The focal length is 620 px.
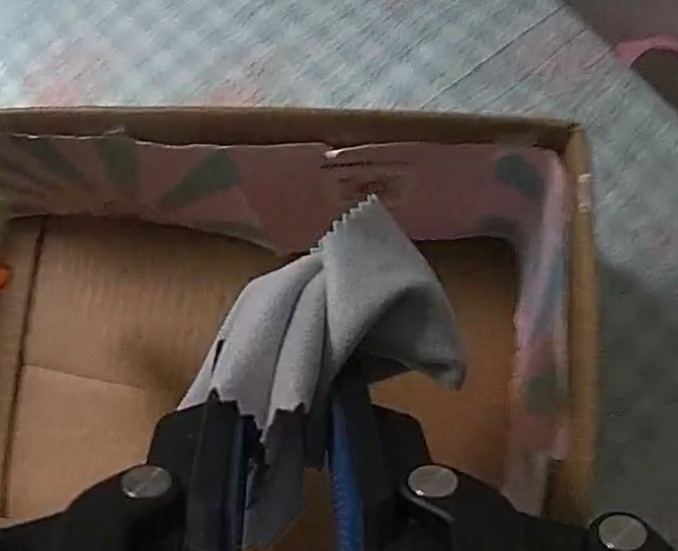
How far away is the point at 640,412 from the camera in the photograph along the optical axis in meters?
0.23

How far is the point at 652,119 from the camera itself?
10.45 inches

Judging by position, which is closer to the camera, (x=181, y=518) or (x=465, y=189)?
(x=181, y=518)

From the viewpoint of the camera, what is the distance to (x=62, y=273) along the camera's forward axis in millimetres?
263

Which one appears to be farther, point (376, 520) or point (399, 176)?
point (399, 176)

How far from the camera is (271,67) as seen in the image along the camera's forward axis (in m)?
0.28

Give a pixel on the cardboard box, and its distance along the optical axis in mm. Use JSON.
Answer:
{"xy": [120, 359], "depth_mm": 253}

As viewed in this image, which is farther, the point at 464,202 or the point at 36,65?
the point at 36,65

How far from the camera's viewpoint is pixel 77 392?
0.832 feet

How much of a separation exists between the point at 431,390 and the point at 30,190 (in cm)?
17.7

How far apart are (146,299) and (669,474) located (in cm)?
23.2

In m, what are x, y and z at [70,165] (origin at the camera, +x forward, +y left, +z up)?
(0.202, 0.094, 0.037)

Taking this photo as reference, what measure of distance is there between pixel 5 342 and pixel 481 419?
21.1 centimetres

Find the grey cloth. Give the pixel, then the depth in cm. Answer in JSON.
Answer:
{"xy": [332, 315], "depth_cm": 10.9}

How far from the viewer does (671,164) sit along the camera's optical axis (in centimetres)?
25.8

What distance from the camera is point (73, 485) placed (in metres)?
0.25

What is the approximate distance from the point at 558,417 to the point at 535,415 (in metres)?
0.03

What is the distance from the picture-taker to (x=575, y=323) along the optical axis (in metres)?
0.14

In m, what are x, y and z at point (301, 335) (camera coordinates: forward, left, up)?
(0.107, 0.006, -0.010)
